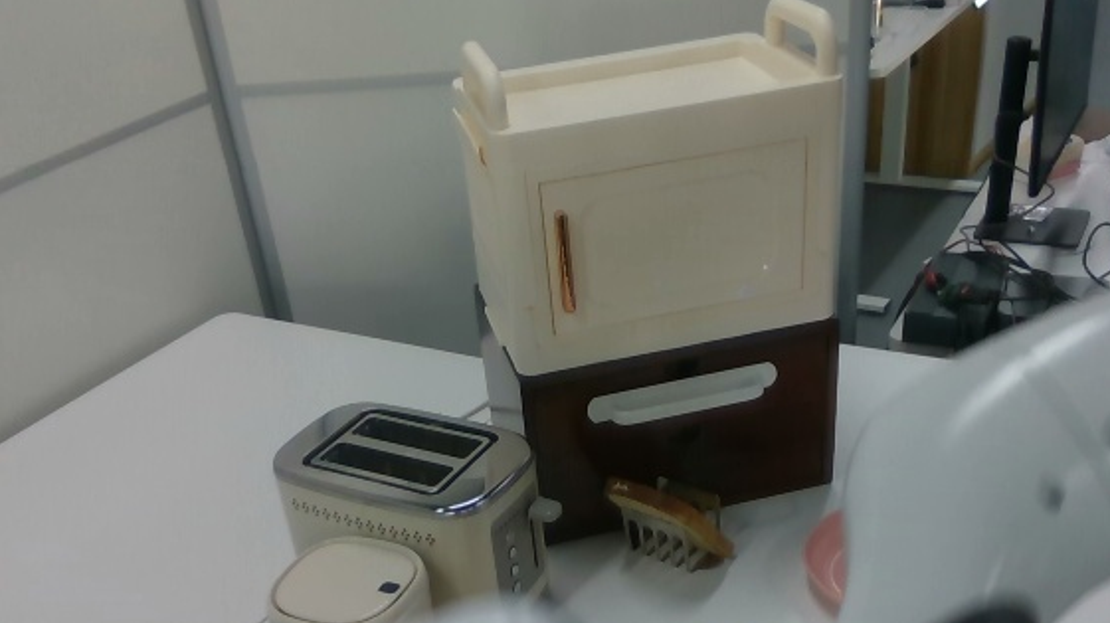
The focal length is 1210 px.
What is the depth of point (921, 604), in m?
0.430
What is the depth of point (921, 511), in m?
0.448
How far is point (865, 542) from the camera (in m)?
0.456
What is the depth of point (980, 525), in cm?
43.9
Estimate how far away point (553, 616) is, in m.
0.521
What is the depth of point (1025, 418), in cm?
45.2
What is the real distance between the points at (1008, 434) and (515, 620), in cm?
21.0
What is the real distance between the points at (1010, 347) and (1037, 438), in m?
0.044
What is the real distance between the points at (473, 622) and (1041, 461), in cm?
23.3
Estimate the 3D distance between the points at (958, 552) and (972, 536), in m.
0.008
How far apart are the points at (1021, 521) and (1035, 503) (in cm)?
0.9
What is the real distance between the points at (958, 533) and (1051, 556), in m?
0.039
